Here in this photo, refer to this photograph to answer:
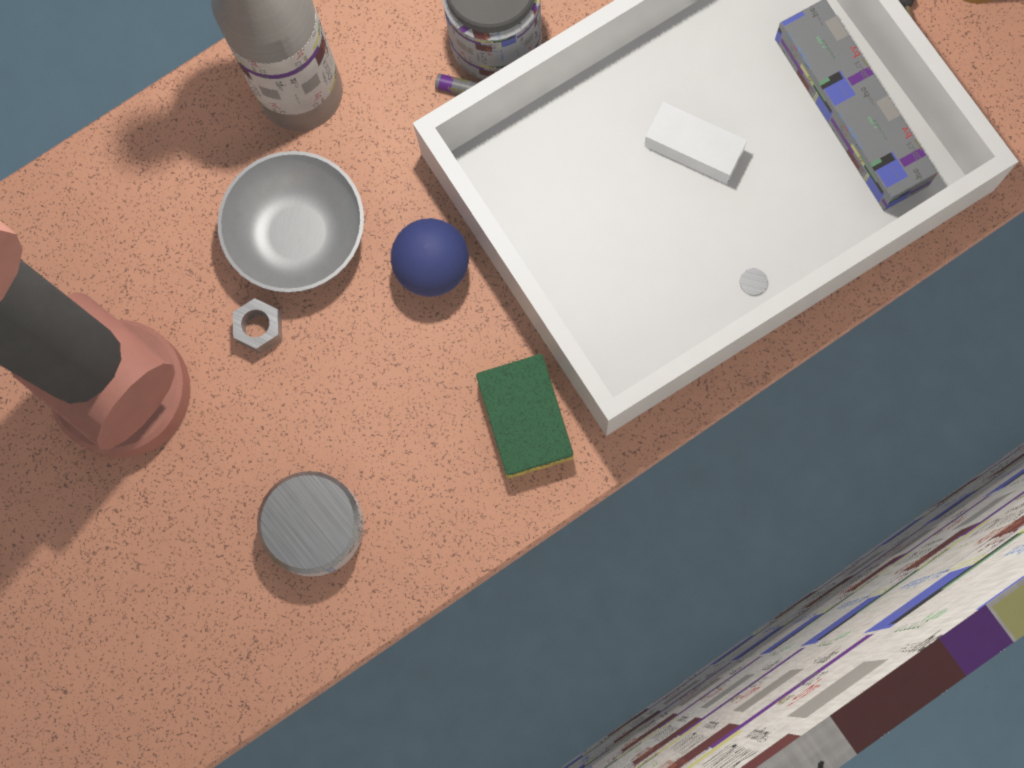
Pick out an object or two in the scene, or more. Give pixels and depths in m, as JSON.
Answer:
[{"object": "block", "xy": [695, 142], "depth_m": 1.323}, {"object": "ball", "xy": [429, 257], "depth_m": 1.272}]

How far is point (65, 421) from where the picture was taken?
1287 millimetres

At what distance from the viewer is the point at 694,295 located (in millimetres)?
1322

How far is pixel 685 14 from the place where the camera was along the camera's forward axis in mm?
1373

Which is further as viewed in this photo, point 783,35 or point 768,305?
point 783,35

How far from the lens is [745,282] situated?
1320mm

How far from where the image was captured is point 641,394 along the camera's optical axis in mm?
1233

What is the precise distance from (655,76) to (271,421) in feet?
1.49

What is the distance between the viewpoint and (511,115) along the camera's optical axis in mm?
1360

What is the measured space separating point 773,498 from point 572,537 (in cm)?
27.8

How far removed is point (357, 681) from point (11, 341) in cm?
114.1

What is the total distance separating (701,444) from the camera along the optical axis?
2105mm

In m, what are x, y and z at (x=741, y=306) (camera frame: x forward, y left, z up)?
(1.318, -0.197, 0.066)

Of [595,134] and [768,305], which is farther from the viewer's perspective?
[595,134]

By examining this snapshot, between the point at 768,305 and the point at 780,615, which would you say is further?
the point at 780,615

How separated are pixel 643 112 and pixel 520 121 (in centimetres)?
10.9

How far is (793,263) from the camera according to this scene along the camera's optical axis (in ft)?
4.34

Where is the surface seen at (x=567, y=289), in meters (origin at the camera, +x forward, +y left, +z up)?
(1.327, -0.048, 0.082)
